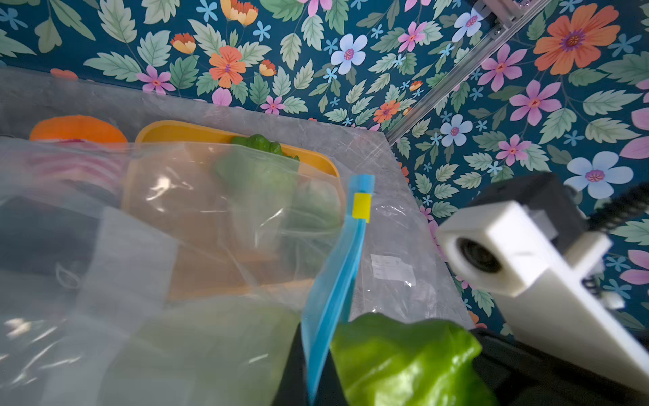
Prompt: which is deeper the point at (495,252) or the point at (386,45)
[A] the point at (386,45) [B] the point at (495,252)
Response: [A]

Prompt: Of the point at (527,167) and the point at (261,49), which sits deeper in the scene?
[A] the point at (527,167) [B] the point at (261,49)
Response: [A]

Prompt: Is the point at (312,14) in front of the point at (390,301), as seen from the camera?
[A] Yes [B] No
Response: [A]

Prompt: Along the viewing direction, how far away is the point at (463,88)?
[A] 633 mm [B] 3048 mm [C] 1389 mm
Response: [A]

